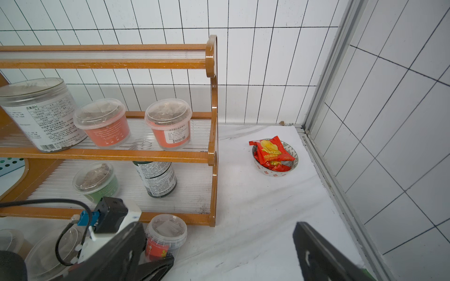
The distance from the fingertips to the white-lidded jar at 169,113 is 211 mm.
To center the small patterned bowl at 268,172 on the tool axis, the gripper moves 119 mm to the right and 154 mm down.
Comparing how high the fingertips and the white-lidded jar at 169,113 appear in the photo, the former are lower.
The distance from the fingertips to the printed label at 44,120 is 331 mm.
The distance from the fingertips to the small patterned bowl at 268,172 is 323 mm.
